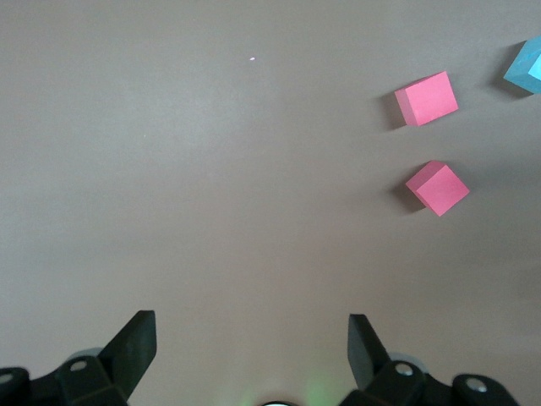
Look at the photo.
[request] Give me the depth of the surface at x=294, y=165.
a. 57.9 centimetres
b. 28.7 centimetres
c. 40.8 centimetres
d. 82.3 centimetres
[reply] a
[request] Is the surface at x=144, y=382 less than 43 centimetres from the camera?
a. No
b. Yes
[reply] a
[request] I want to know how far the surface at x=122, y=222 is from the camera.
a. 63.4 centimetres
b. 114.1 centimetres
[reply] a
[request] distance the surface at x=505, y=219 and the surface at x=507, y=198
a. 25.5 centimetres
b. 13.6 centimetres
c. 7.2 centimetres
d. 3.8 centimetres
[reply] d
